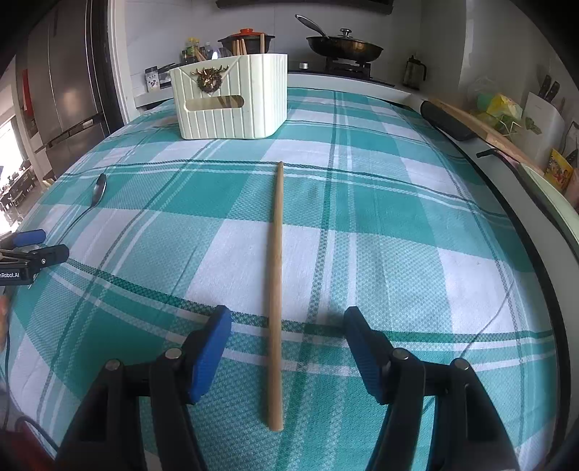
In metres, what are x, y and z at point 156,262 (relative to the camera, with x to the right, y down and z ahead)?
(-0.097, 0.009, 0.146)

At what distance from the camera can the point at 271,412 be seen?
0.285 ft

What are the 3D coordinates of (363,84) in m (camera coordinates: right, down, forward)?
(0.244, -0.522, 0.524)

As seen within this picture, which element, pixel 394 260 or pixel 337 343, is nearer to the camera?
pixel 337 343

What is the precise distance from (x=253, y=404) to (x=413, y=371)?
7.6 cm

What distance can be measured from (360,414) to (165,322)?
12.2 centimetres

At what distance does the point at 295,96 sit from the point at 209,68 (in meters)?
0.366

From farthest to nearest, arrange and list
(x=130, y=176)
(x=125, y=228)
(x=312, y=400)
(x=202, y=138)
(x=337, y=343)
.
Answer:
(x=202, y=138)
(x=130, y=176)
(x=125, y=228)
(x=337, y=343)
(x=312, y=400)

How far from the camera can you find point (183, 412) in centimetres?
4.6

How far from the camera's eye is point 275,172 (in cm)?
22.4

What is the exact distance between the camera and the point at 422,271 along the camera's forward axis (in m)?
0.142

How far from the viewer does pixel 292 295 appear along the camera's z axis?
13.3 centimetres

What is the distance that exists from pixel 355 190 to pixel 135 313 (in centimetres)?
21.2

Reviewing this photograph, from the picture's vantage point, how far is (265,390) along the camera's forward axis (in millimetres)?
96

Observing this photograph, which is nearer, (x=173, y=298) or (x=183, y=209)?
(x=173, y=298)

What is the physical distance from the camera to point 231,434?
0.079 metres

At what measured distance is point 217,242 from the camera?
0.160 metres
